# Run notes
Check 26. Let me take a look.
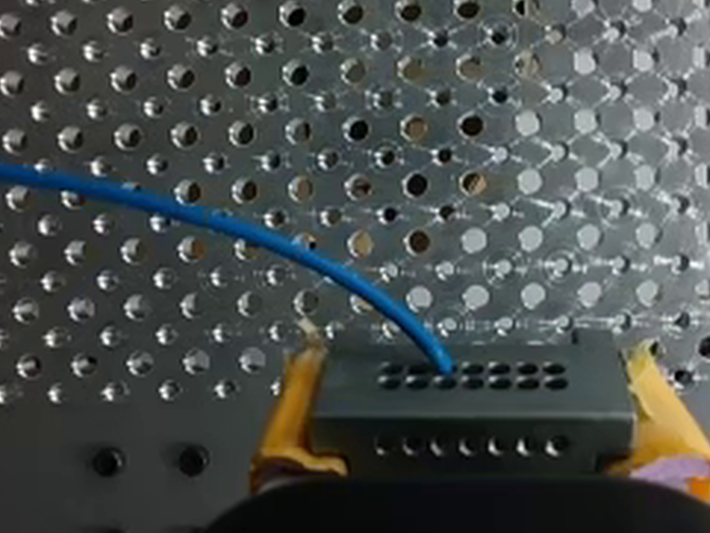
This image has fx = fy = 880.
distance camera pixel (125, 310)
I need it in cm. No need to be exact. About 33 cm.
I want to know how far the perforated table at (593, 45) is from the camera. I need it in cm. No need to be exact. About 29 cm.
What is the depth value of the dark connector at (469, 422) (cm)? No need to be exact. About 10 cm.
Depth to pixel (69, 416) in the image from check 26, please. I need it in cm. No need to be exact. About 33 cm.
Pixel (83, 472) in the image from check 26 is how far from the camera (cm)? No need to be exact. About 33 cm.
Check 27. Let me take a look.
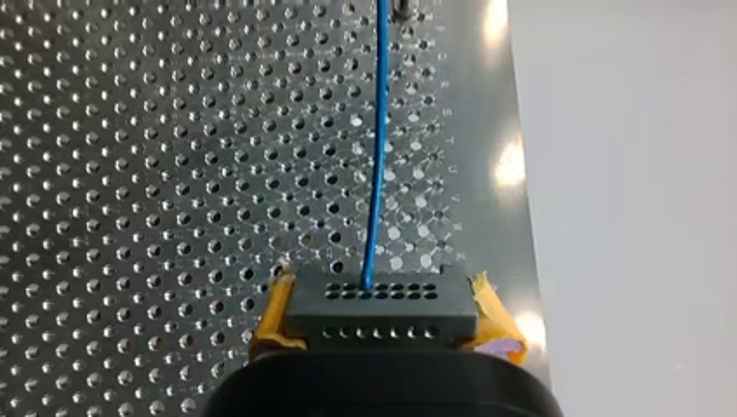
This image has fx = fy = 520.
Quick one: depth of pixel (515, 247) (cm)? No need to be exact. About 35 cm.
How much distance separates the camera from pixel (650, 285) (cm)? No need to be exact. About 36 cm.
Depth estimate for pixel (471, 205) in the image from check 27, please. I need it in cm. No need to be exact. About 35 cm.
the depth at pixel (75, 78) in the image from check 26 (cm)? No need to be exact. About 32 cm.
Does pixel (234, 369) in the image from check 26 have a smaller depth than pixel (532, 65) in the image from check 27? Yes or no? Yes.
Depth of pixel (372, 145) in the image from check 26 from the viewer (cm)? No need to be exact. About 31 cm.
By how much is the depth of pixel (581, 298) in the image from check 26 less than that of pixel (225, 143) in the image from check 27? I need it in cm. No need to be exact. 6 cm.
